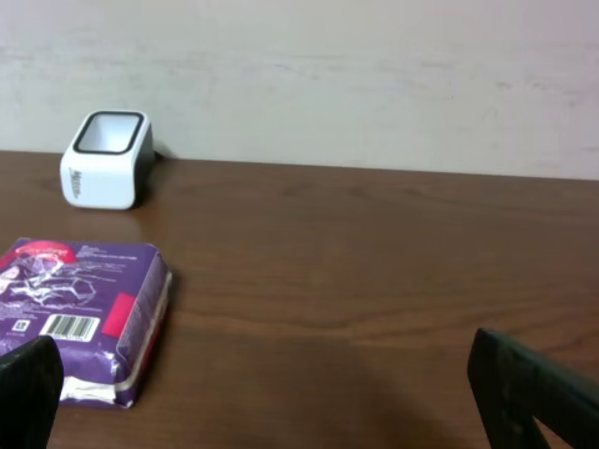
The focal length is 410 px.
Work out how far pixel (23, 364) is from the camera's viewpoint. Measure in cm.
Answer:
7.5 centimetres
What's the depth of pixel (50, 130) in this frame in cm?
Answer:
56.3 centimetres
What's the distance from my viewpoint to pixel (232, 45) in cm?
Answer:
50.9 centimetres
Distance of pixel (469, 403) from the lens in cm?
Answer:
28.0 centimetres
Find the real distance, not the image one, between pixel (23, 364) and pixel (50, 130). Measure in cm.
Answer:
60.5 centimetres
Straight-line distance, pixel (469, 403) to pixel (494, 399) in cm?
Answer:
21.8 centimetres
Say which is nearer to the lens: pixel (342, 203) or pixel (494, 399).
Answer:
Pixel (494, 399)
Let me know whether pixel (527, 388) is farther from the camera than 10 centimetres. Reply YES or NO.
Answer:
NO
